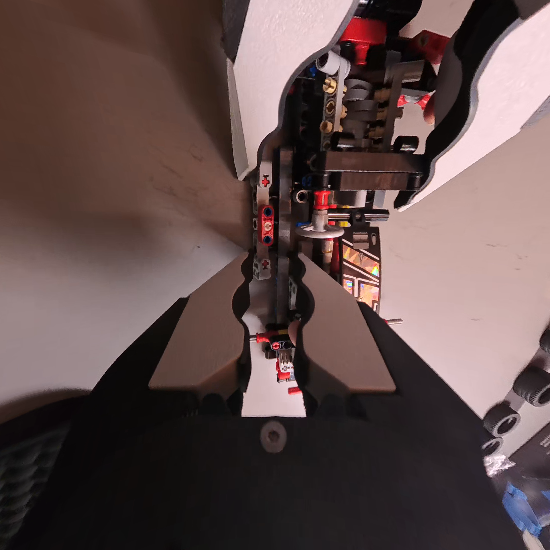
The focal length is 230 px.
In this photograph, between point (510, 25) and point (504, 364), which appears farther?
point (504, 364)

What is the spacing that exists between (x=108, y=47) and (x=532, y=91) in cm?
17.2

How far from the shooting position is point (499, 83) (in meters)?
0.07

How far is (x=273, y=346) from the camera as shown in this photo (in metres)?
0.16

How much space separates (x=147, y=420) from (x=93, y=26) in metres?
0.16

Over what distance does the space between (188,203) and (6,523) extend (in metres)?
0.27

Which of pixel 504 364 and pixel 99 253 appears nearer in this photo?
pixel 99 253

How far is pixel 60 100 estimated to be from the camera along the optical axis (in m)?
0.11

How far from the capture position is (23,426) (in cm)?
15.6

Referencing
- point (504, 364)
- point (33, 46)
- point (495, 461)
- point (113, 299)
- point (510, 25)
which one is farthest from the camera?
point (495, 461)

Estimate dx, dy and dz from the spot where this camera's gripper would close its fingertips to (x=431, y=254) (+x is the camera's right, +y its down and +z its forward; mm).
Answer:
(131, -3, 41)

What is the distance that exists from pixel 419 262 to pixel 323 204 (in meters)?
0.13

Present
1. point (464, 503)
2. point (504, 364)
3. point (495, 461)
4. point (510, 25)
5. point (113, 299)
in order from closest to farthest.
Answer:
point (464, 503)
point (510, 25)
point (113, 299)
point (504, 364)
point (495, 461)

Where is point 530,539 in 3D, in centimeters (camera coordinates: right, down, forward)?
(35.0, 36.2, 31.6)

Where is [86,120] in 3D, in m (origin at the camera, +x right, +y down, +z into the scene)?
(-0.095, -0.078, 0.116)

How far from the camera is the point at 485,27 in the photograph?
0.07 metres

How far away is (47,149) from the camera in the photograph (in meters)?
0.12

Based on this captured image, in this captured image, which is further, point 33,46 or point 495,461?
point 495,461

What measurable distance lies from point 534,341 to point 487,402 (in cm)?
9.5

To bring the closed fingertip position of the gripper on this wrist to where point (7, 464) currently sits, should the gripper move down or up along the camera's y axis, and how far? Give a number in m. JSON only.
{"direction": "down", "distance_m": 0.141}

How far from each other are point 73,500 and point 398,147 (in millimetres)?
154

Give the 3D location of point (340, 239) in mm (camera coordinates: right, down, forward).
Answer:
(36, -19, 125)

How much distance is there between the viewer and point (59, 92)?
0.11 metres

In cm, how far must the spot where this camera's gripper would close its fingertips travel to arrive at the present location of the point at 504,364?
32.1

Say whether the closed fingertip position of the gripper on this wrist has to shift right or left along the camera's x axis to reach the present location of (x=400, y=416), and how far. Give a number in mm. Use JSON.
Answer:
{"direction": "right", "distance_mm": 31}

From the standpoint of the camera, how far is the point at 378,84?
0.11m

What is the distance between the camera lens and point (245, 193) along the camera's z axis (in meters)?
0.14
